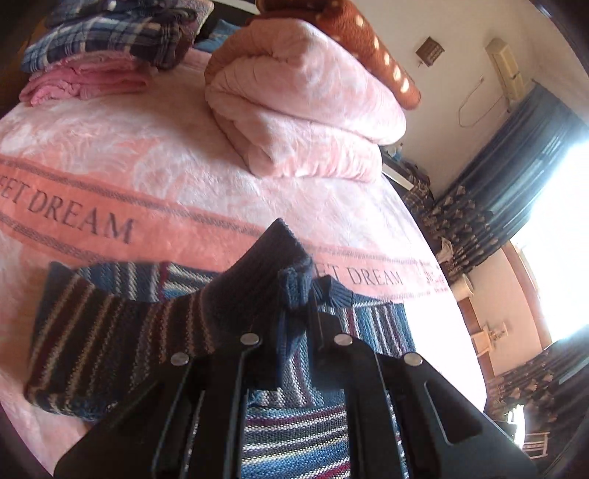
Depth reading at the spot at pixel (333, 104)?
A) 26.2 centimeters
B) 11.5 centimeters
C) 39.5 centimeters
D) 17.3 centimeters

C

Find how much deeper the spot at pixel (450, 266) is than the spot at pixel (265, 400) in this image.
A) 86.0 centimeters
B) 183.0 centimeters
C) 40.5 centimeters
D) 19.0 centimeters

B

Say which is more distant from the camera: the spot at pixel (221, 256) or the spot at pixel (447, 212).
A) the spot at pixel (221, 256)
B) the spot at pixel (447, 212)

B

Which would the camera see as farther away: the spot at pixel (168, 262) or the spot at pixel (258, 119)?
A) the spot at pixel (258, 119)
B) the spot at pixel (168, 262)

A

